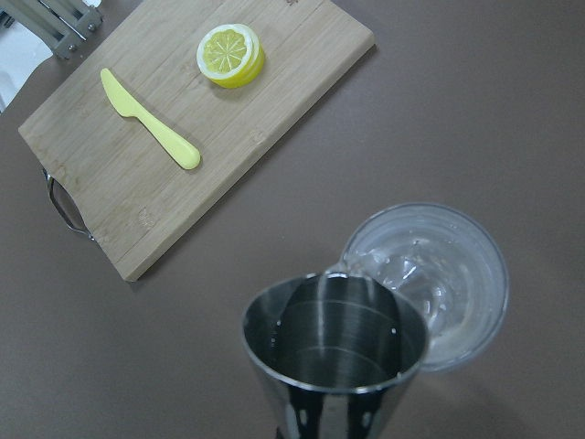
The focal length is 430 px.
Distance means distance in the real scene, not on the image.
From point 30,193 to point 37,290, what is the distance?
0.367ft

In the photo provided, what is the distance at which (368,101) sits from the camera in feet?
1.291

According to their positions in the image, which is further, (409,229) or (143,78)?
(143,78)

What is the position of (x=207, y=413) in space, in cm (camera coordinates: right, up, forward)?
(-7.4, -16.7, 37.0)

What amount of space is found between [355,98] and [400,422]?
28.0 centimetres

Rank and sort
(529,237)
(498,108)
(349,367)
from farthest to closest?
(498,108) > (529,237) > (349,367)

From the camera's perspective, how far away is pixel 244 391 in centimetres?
36.5

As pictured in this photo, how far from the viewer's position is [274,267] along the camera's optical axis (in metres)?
0.383

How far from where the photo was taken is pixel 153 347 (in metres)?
0.397

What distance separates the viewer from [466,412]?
12.50 inches

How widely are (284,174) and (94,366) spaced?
0.853 ft

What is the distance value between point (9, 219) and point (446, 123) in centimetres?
47.3

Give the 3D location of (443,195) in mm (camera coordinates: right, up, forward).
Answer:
(127, 22, 357)

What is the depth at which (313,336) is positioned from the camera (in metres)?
0.175

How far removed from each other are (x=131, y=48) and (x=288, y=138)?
212 mm

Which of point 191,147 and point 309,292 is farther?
point 191,147

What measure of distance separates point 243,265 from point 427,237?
23.7cm

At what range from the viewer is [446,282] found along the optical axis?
18.3 centimetres

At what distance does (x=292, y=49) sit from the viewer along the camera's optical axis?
40.9 cm

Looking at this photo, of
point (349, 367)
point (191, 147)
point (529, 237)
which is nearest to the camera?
point (349, 367)

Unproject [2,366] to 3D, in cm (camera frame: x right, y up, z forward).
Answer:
(-30.2, -15.0, 43.8)

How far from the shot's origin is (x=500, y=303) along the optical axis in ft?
0.540

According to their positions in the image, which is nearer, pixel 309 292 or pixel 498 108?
pixel 309 292
